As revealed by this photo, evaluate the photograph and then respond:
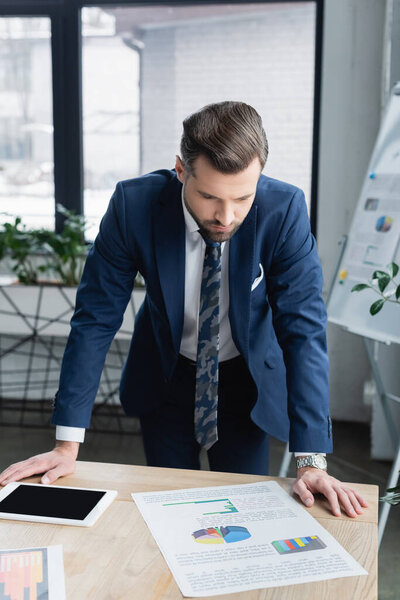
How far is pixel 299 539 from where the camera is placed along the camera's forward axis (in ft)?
3.58

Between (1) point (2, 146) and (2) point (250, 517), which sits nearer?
(2) point (250, 517)

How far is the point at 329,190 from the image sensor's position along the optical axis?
3.65 metres

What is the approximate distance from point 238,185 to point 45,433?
271cm

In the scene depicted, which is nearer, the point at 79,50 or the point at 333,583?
the point at 333,583

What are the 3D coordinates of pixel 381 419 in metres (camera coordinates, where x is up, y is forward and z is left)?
(-0.56, 3.22, -0.84)

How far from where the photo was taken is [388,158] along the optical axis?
2.71 meters

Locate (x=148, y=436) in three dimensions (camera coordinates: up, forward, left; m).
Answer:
(-0.34, 1.70, 0.13)

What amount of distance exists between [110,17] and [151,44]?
279 millimetres

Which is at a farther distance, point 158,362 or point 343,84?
point 343,84

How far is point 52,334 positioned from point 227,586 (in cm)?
273

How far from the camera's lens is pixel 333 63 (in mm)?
3535

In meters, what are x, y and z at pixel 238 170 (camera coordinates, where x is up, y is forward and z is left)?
(0.22, 1.19, -0.07)

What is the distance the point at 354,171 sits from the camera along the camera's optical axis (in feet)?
11.9

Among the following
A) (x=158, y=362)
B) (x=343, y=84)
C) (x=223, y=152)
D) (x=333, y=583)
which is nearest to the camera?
(x=333, y=583)

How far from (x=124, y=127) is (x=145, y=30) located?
0.54 meters

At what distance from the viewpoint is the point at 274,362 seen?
1604 millimetres

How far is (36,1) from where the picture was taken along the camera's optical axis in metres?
3.84

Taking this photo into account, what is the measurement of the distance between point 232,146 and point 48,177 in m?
3.07

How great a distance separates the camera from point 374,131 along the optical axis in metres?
3.56

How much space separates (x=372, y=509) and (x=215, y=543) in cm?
32

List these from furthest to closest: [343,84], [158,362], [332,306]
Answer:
[343,84]
[332,306]
[158,362]

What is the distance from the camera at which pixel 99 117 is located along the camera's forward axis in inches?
156
